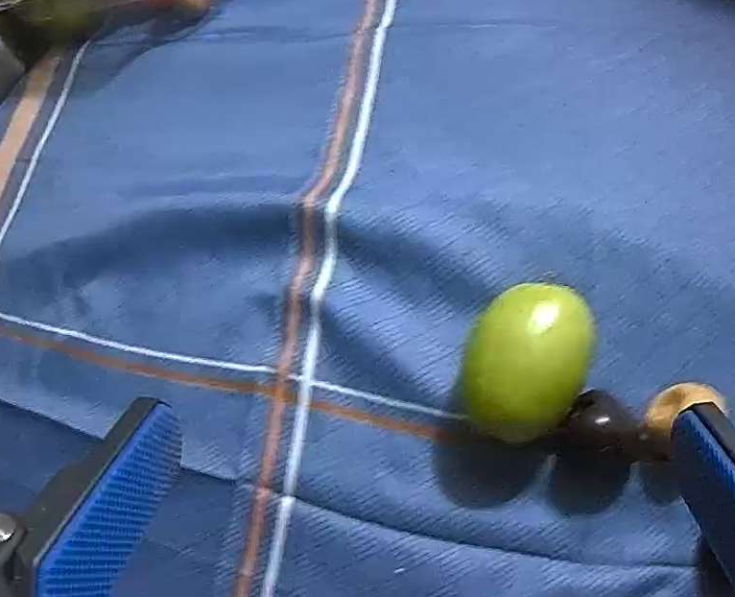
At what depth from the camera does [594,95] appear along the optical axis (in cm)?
22.1

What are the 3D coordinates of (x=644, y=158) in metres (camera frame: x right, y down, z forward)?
(0.107, -0.053, 0.206)

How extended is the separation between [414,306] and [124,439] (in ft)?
0.448

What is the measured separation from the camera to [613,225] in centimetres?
20.2

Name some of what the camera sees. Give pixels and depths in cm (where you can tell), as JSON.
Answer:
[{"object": "blue checked cloth", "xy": [506, 110], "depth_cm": 23.0}, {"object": "small brown fruit", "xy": [683, 403]}, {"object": "small dark fruit", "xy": [597, 422], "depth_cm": 16.8}, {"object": "green fruit", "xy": [530, 360], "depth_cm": 16.7}]

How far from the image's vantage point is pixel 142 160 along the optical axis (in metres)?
0.276

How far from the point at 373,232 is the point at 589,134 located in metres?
0.095

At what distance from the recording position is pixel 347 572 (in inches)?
7.55

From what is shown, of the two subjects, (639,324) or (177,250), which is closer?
(639,324)

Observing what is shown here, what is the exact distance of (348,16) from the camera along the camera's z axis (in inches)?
10.69

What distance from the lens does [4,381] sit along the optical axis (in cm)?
25.7

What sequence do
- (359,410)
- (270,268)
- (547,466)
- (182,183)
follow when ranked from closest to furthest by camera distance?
(547,466)
(359,410)
(270,268)
(182,183)

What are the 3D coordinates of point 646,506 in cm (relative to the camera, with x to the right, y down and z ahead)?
(9.1, 7.2, 17.3)

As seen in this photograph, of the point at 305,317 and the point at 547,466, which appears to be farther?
the point at 305,317

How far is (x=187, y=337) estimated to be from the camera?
23.7cm

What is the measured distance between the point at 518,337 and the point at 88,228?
21.4 centimetres

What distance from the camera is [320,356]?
22.0 cm

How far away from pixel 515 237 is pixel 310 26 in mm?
157
